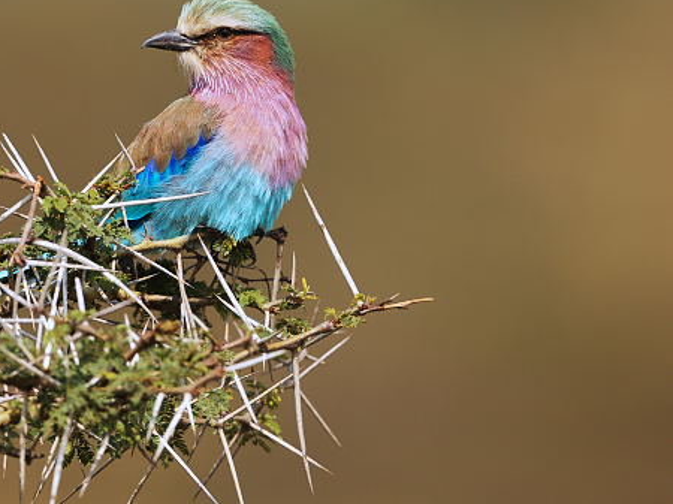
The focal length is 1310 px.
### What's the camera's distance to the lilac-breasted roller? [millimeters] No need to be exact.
938 millimeters.

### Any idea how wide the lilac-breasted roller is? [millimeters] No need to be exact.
111 millimeters.

